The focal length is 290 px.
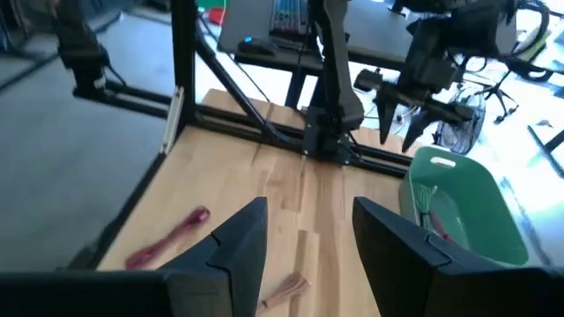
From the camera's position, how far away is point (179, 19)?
0.540 meters

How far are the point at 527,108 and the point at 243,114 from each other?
11.999 feet

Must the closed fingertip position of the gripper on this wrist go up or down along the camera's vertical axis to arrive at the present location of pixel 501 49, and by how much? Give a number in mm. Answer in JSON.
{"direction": "up", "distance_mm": 163}

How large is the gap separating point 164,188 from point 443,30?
0.572 metres

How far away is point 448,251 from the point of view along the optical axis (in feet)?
0.211

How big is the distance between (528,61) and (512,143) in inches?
43.89

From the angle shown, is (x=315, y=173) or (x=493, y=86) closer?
(x=315, y=173)

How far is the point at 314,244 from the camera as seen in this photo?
572 mm

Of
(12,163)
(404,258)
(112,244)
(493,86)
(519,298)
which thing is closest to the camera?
(519,298)

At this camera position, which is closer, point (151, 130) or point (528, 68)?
point (151, 130)

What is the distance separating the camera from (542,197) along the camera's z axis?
231.2 centimetres

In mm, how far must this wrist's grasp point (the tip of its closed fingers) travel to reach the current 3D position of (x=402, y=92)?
387

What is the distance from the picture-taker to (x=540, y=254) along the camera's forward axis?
1889mm

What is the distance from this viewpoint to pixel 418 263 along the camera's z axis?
0.205 ft

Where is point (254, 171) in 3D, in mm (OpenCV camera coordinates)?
(-78, 30, 671)

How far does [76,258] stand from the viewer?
1.385ft

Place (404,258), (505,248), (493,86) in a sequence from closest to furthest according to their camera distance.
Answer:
1. (404,258)
2. (505,248)
3. (493,86)

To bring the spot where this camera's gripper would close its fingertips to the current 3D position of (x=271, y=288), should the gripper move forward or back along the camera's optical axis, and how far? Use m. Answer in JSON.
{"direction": "forward", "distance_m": 0.386}

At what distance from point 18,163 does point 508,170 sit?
3.518m

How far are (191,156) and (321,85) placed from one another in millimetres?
544

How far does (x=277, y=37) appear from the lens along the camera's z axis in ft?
3.398

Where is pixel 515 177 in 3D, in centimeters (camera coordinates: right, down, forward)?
(197.2, 16.3, 243.9)

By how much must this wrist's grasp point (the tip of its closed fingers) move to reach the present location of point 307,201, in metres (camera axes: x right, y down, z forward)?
(0.034, 0.077, 0.535)

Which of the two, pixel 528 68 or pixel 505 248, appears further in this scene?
pixel 528 68

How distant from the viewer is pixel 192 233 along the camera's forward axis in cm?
53.3

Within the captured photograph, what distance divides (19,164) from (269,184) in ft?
5.251

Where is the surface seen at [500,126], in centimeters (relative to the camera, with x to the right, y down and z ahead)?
(224.2, -34.1, 298.2)
